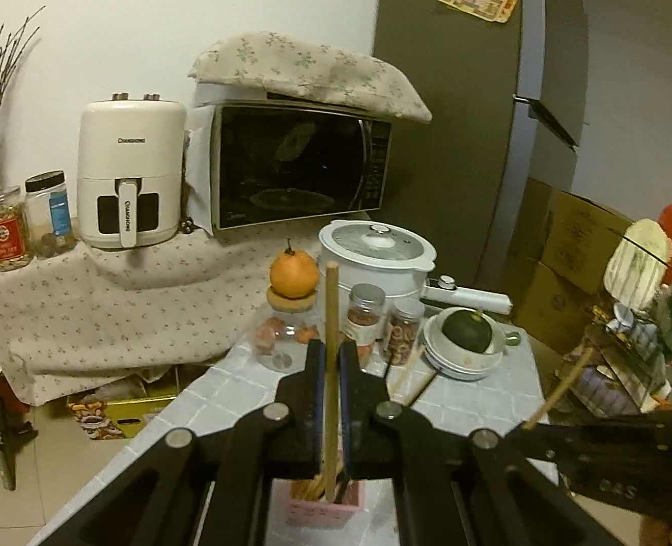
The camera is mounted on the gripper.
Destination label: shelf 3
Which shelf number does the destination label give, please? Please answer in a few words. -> Shelf 3
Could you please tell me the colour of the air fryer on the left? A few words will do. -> Creamy white
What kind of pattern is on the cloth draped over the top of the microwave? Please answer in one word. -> Floral
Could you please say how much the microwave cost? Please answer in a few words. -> Sorry, the photo can't tell.
Let me check the distance from the pink holder seen at (325,511) to the surface at (119,430). (in metres) -> 0.609 m
Is the spot seen at (476,388) more than 1 m from where the picture was taken? (Y/N) -> N
